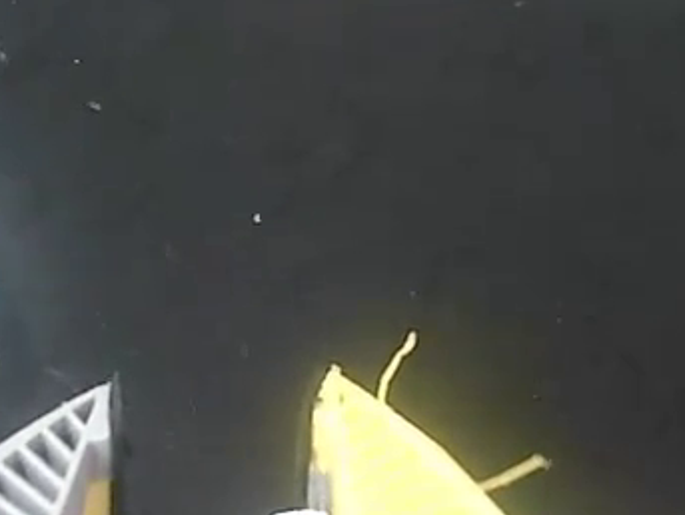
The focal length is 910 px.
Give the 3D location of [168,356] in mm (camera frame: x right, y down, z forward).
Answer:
(-45, 26, 235)

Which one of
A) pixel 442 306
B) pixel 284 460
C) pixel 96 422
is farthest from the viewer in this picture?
pixel 442 306

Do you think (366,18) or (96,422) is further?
(366,18)

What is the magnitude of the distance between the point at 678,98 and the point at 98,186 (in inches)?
7.35

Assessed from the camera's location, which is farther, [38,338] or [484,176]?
[484,176]

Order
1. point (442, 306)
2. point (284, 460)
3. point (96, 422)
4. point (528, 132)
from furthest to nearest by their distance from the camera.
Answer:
point (528, 132) → point (442, 306) → point (284, 460) → point (96, 422)

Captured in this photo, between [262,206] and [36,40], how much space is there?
3.89 inches

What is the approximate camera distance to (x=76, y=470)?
11.2cm

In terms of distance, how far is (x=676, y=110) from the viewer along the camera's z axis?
0.307 meters

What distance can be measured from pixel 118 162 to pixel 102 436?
0.524 feet

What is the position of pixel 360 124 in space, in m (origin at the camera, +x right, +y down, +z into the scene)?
(0.006, -0.042, 0.288)

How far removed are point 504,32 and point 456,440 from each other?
5.87 inches

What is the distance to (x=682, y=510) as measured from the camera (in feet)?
0.765

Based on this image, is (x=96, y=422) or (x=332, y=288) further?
(x=332, y=288)

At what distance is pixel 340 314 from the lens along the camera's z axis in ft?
0.819

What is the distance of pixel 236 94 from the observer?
0.942ft

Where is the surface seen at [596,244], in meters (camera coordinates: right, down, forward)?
(0.071, -0.004, 0.274)

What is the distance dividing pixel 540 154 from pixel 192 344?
0.125m

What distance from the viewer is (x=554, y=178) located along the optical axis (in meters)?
0.286

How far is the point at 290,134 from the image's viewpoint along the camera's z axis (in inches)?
11.09

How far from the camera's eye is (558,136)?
0.295 m

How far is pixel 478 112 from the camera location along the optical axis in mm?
297

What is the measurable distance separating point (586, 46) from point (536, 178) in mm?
62
